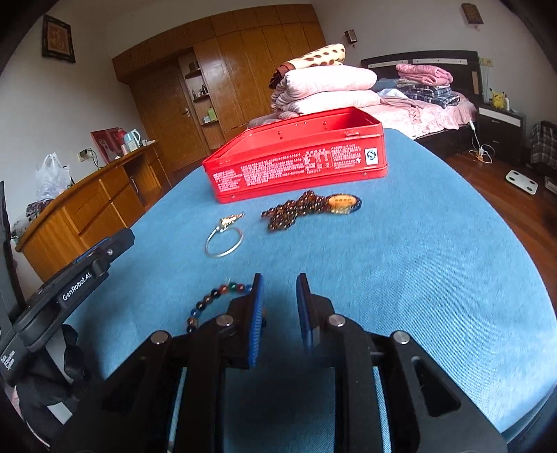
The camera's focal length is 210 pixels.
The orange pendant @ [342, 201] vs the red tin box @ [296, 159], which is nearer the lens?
the orange pendant
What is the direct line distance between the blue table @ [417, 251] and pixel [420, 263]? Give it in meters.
approx. 0.012 meters
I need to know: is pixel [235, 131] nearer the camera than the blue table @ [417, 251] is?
no
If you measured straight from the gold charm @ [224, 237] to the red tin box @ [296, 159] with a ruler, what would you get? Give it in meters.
approx. 0.126 meters
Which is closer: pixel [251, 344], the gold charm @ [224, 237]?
pixel [251, 344]
